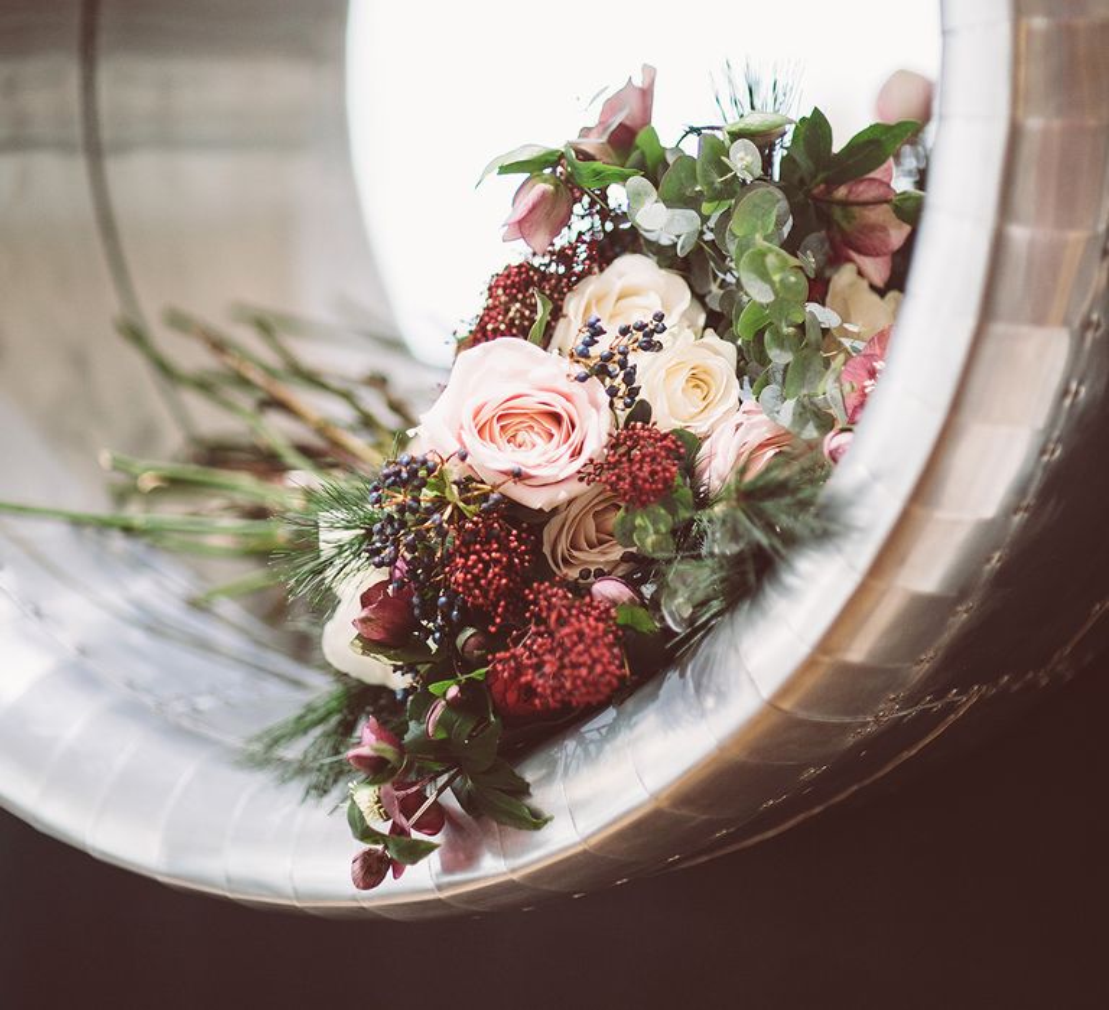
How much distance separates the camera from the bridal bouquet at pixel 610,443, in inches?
about 27.3 in
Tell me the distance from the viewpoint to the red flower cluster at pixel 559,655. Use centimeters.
about 66.0 cm
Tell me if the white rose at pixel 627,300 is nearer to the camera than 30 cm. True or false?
false
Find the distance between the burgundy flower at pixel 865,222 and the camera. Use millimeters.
about 731 mm
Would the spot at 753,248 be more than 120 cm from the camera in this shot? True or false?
false
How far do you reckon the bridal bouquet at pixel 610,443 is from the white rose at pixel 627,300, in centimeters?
about 8.0 cm
